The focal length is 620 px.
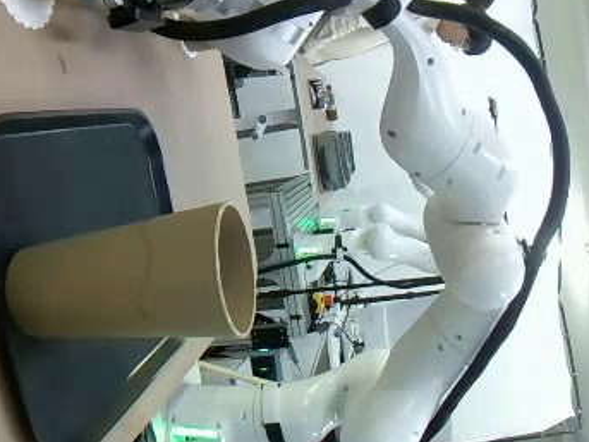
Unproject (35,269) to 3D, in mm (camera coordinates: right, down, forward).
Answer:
(-170, 30, 385)

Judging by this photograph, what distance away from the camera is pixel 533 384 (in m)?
3.686

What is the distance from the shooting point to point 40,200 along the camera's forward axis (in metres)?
0.447

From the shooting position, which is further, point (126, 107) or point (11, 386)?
point (126, 107)

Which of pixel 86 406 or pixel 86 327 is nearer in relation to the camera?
pixel 86 327

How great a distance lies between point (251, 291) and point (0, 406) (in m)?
0.190

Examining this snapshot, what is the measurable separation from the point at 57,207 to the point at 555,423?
393.2cm

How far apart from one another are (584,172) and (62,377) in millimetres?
4685

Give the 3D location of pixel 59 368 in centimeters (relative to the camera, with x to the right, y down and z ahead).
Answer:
(-17.8, 11.1, 44.0)

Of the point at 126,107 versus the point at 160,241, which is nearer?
the point at 160,241

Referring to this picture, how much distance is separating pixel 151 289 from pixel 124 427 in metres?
0.246

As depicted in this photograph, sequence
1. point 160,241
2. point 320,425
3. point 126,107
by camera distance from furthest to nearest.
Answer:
point 320,425, point 126,107, point 160,241

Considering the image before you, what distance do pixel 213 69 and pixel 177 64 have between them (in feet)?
0.638

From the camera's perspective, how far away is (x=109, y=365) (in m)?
0.525

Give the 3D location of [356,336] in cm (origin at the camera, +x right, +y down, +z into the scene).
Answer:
(25.5, 45.7, 247.9)

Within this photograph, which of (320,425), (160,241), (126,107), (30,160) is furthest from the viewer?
(320,425)

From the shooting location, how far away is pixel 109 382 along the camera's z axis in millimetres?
521

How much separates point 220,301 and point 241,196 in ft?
2.518

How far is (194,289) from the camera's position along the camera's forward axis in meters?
0.354

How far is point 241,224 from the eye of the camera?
0.416m

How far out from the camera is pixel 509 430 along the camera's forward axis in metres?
3.683

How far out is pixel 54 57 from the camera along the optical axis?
1.626ft

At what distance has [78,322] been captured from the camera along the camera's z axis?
0.381m
